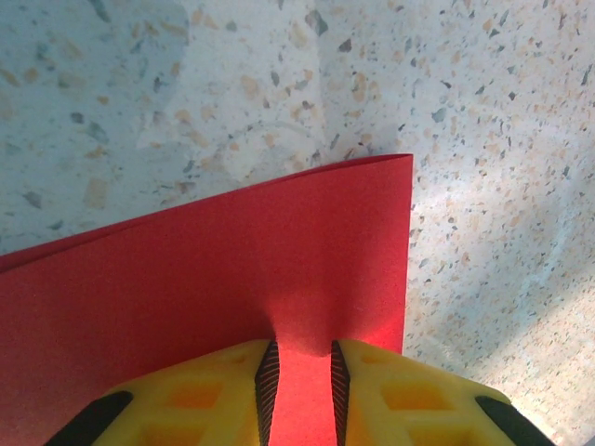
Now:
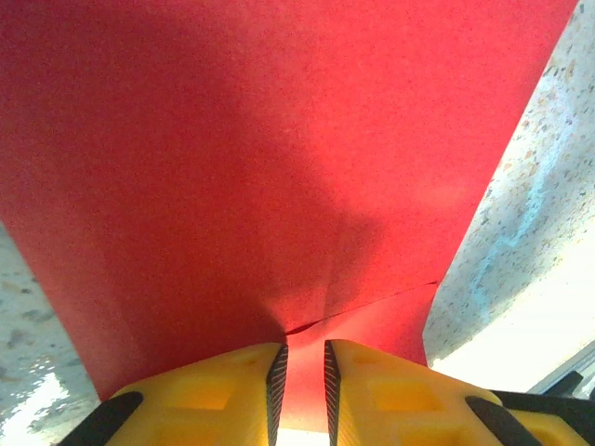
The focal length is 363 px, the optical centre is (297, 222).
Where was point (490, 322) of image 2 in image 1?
hidden
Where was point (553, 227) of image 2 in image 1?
[511, 345]
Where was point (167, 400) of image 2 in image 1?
on the gripper
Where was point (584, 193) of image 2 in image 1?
[534, 313]
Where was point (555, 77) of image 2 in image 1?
[452, 268]
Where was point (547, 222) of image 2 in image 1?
[500, 345]
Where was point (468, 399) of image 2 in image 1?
on the gripper
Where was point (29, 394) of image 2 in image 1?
out of view
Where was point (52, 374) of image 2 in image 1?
out of view
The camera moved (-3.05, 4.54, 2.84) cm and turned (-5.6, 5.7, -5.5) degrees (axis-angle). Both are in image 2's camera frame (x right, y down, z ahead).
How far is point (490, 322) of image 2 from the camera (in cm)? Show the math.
Match in image 1: hidden, so can't triangulate
Depth ≈ 16.7 cm
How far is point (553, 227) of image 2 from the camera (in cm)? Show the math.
Match in image 1: (511, 345)
Lens distortion: small
Without the rotation = (511, 345) rotated by (5.6, -5.7, 5.5) degrees = (450, 318)
Shift in x = 450 − 553 = -103 px
Pixels from centre = 450 − 297 = 153 px
Depth = (focal length × move right − pixels from centre × move ahead) / shift = (363 × (-3.05) − 153 × 2.84) / (-103) = (-1107.15 − 434.52) / (-103) = -1541.67 / (-103) = 15.0 cm
